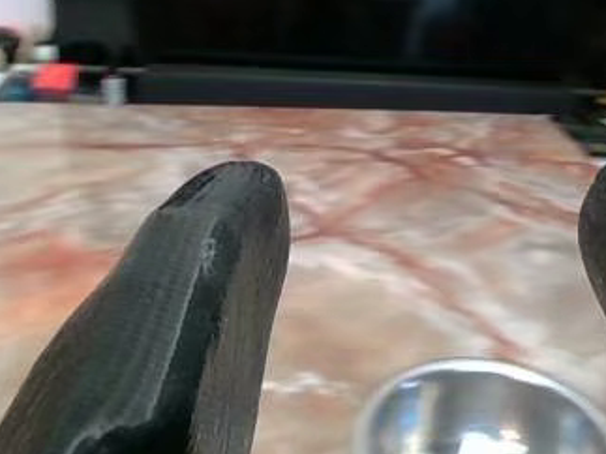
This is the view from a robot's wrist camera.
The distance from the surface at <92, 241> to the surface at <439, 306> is 10.9 inches.
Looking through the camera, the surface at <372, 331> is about 20.1 inches away.
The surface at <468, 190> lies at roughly 28.6 inches from the camera.
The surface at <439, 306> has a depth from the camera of 21.2 inches.
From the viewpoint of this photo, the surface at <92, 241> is 24.4 inches away.
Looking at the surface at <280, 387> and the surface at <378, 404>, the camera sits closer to the surface at <378, 404>.
